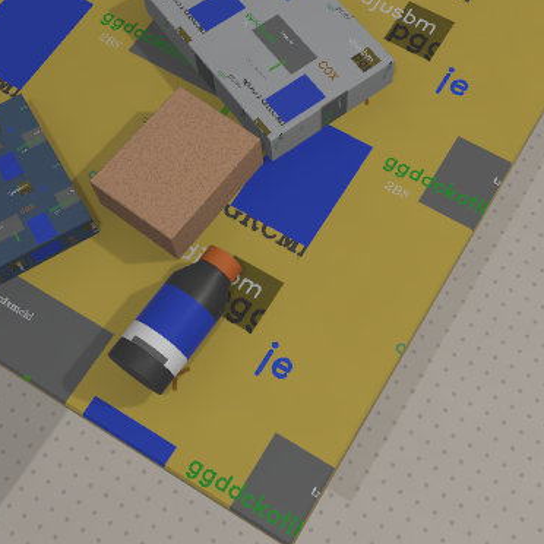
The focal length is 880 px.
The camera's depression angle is 68 degrees.
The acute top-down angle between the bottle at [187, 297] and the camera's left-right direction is 54 degrees.
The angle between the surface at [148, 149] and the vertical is 90 degrees.
